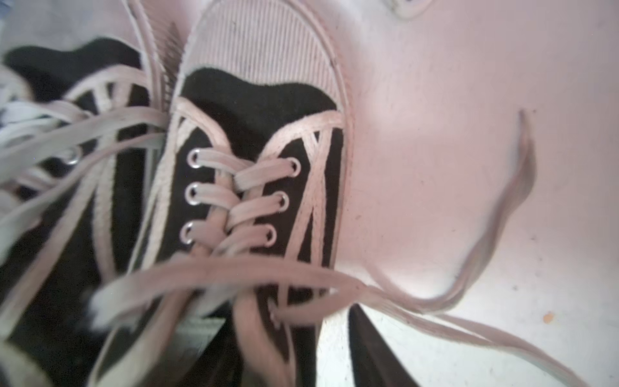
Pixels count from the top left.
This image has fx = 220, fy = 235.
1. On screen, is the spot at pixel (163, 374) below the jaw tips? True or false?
True.
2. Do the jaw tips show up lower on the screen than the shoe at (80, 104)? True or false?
True.
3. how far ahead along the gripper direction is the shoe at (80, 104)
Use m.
0.042 meters.
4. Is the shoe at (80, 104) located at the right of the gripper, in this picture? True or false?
False.
